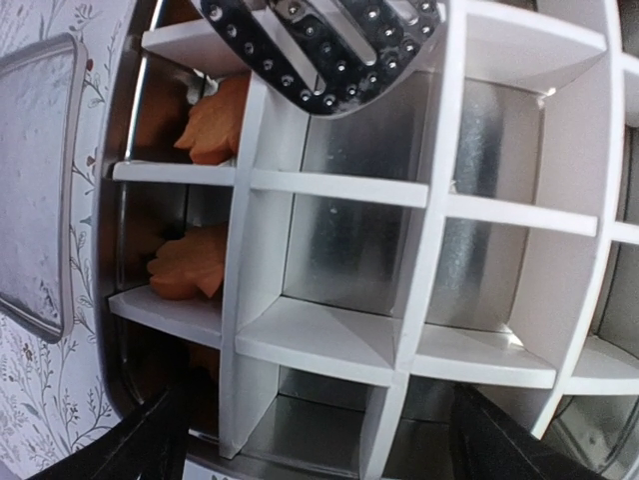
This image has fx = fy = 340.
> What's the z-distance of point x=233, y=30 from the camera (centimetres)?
6.6 centimeters
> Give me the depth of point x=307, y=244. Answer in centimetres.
12.8 centimeters
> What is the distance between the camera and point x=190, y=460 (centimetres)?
8.8 centimeters
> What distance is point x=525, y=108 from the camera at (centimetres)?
10.4 centimeters
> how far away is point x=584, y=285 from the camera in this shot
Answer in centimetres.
6.6 centimeters
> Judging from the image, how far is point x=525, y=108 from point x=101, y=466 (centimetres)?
16.4 centimeters
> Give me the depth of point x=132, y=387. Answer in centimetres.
10.0 centimeters
